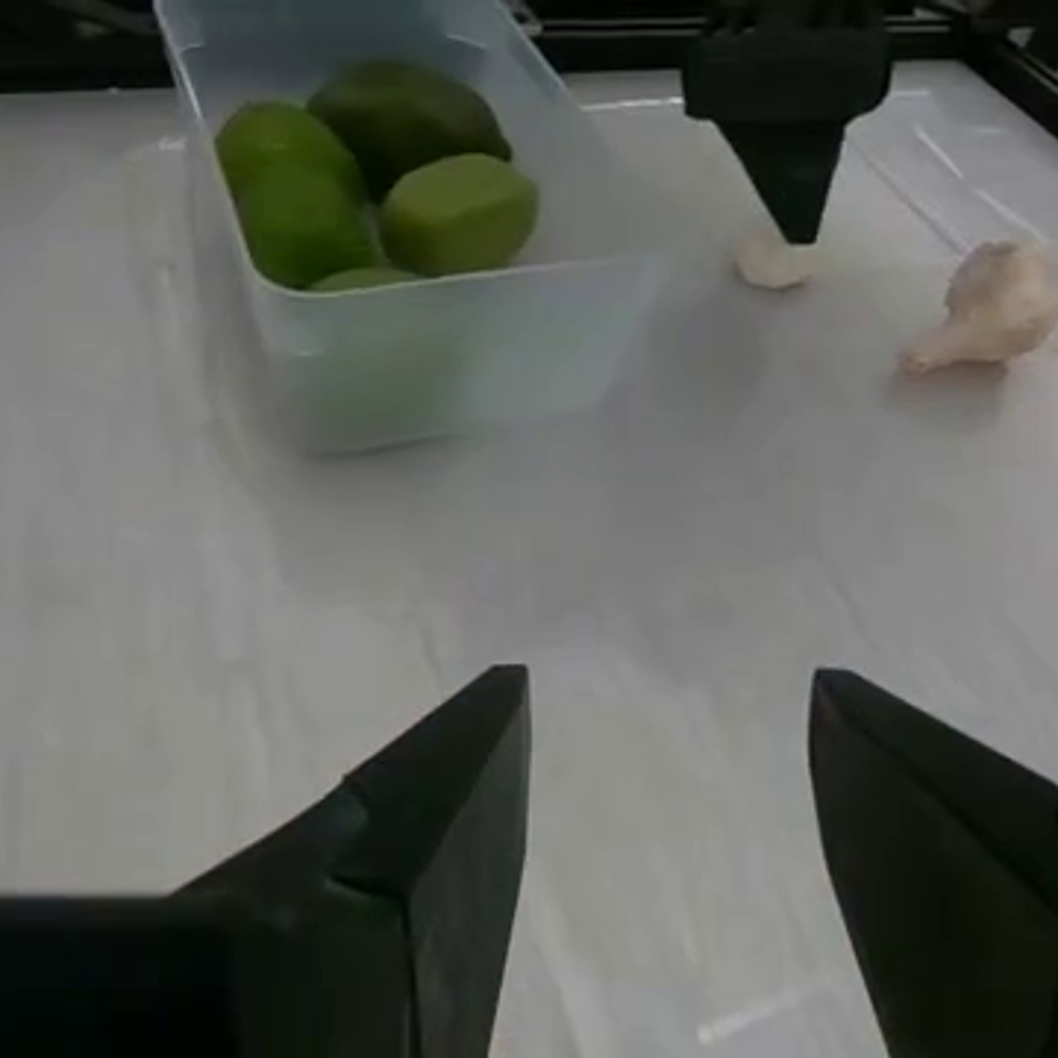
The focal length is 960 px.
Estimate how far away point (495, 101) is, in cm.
36.8
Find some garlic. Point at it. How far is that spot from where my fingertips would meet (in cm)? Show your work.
Where the fingertips would meet: pixel (682, 698), depth ≈ 10.9 cm
Garlic: pixel (1009, 283), depth ≈ 35.4 cm
Ahead = object depth - fingertip depth = 35.4 - 10.9 = 24.5 cm
Right of the fingertips ≈ 14.6 cm
Down from the fingertips ≈ -11.2 cm
Total distance = sqrt(ahead^2 + right^2 + down^2) = sqrt(24.5^2 + 14.6^2 + (-11.2)^2) = 30.6 cm
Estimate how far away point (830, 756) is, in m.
0.097
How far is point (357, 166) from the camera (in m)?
0.334
